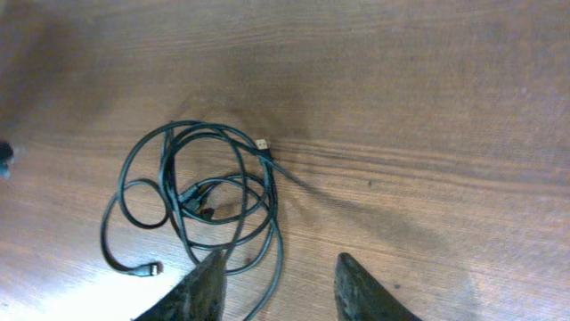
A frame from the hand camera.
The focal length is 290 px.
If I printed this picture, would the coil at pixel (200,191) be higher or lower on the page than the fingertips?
higher
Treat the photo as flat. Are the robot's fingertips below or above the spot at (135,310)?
above
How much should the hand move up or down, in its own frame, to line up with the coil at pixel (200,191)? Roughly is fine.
12 centimetres down
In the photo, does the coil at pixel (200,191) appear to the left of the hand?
yes
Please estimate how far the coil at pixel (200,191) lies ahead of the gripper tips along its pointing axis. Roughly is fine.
about 25 centimetres
